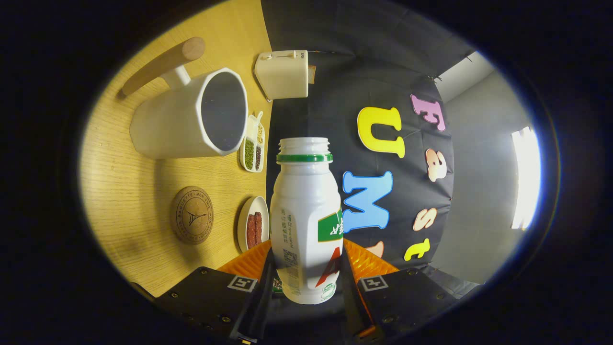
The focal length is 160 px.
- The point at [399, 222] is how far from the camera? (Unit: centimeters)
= 77.3
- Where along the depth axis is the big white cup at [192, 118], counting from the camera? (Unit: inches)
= 2.7
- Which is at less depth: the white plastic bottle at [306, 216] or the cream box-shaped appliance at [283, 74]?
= white plastic bottle
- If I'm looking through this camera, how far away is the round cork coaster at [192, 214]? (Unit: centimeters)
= 17.6
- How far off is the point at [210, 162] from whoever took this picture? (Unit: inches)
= 9.5
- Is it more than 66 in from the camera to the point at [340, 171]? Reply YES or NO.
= NO.
